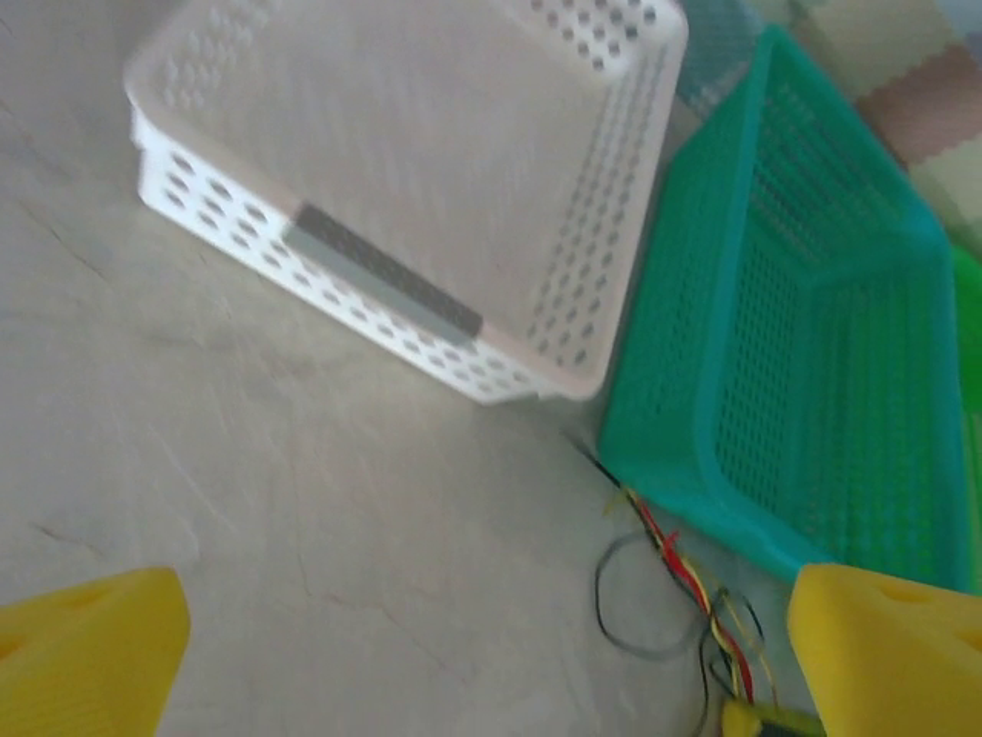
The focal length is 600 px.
Prompt: Which way is the grey strip seen at column 315, row 234 from the fingertips, left or right, and how far, in millimeters? Answer in JSON. Positive means right.
Response: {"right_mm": -58}

Prompt: How far is the grey strip seen at column 315, row 234 beyond where the jaws currently end, along the gripper axis, in millimeters? Answer in JSON.
Response: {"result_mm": 138}

Prompt: how far up or down should you move the gripper, in its own frame, to line up on the grey strip seen at column 315, row 234, in millimeters? Answer in JSON. Use signs: + is up.
Response: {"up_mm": 24}

